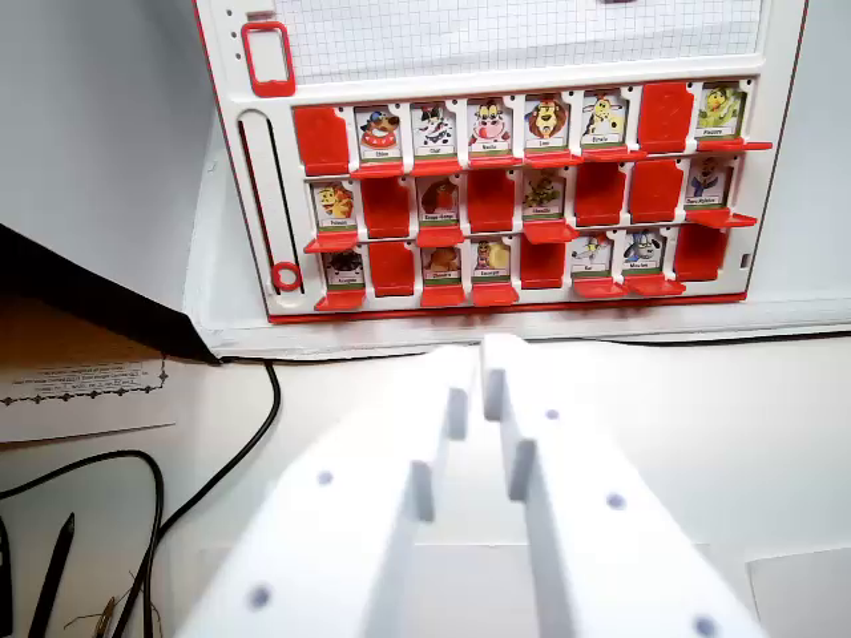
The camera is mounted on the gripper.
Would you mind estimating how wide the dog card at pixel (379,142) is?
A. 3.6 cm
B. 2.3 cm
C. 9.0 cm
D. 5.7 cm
B. 2.3 cm

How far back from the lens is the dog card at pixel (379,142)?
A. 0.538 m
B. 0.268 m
B. 0.268 m

